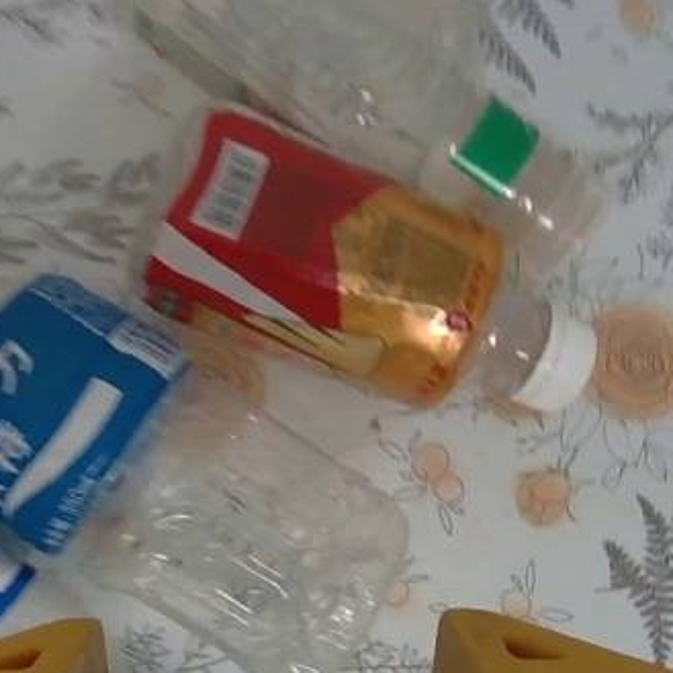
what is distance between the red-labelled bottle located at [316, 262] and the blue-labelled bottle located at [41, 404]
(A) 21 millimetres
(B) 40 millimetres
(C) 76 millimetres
C
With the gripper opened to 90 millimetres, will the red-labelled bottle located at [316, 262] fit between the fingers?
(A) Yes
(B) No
A
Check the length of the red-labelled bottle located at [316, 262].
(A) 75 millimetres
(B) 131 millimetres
B
